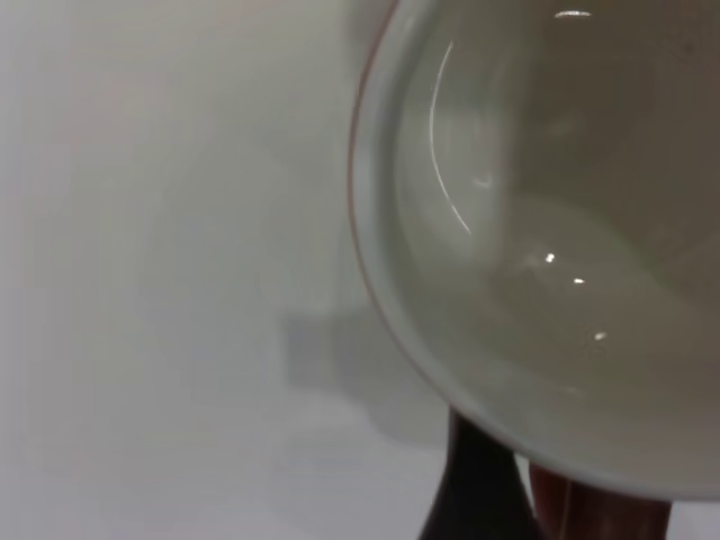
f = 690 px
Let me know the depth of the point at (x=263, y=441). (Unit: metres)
0.205
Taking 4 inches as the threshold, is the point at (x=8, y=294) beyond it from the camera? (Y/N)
Y
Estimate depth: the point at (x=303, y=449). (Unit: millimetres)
204
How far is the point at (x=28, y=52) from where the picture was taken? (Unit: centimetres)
18.4
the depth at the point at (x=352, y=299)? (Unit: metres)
0.188
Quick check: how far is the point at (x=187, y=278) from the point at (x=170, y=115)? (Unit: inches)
1.8
